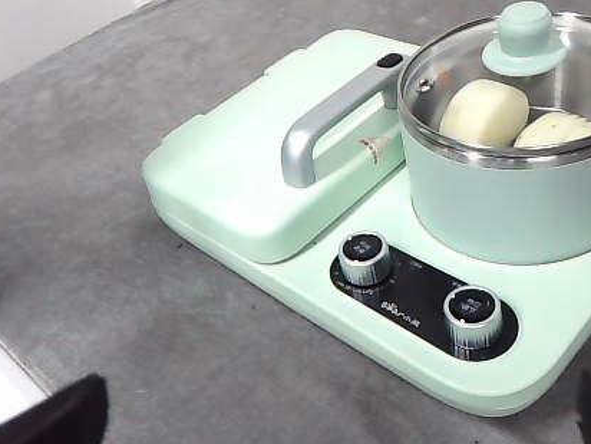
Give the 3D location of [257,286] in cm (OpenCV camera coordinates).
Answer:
(-3.0, 5.2, 52.0)

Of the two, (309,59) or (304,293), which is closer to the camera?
(304,293)

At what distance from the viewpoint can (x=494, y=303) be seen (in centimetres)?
36.4

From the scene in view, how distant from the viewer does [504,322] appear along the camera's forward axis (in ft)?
1.219

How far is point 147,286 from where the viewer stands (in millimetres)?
549

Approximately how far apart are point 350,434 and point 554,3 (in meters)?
0.588

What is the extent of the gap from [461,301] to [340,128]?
0.168m

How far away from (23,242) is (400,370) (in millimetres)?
410

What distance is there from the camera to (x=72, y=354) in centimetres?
51.2

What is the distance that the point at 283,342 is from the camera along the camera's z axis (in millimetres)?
472

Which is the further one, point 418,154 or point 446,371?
point 418,154

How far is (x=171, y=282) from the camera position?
546 mm

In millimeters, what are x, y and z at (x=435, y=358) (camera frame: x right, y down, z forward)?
(81, 79, 367)

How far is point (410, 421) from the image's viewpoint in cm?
40.2

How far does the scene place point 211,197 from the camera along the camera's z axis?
0.480 metres

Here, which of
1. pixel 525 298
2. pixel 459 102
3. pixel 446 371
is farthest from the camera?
pixel 459 102

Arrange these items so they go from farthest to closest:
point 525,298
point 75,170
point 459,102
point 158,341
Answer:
1. point 75,170
2. point 158,341
3. point 459,102
4. point 525,298

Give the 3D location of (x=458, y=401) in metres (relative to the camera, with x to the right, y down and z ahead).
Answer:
(0.092, 0.102, 0.359)

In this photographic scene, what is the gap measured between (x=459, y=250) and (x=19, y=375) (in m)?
0.344

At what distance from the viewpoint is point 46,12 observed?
1.545 meters

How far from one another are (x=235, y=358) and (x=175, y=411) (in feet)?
0.179

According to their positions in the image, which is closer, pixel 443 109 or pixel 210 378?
pixel 443 109

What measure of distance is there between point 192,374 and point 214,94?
0.391 meters
